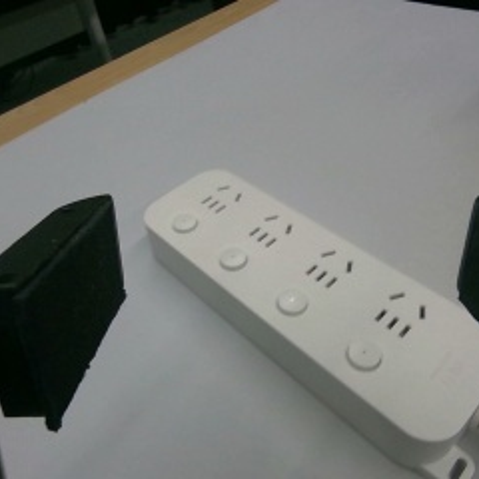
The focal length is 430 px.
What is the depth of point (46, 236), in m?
0.082
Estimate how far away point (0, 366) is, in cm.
7.0
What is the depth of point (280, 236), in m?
0.242
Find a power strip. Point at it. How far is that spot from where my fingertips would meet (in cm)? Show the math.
Where the fingertips would meet: pixel (298, 264), depth ≈ 11.2 cm
Power strip: pixel (384, 348), depth ≈ 18.9 cm
Ahead = object depth − fingertip depth = 18.9 − 11.2 = 7.7 cm
Right of the fingertips ≈ 4.5 cm
Down from the fingertips ≈ 4.1 cm
Straight-line distance = √(ahead² + right² + down²) = √(7.7² + 4.5² + 4.1²) = 9.8 cm
